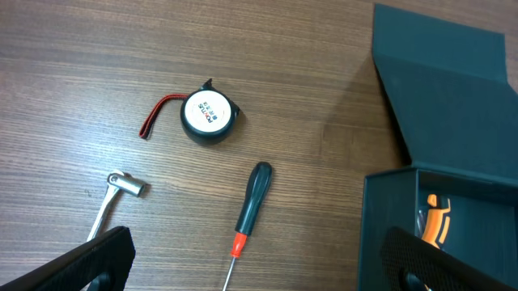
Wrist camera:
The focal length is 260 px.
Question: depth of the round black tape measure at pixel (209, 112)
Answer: Approximately 25.6 centimetres

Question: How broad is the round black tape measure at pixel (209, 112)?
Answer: Approximately 5.3 centimetres

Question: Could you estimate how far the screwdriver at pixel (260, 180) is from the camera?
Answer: Approximately 26.8 centimetres

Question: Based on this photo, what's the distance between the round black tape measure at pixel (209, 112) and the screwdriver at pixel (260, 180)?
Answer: Approximately 8.5 centimetres

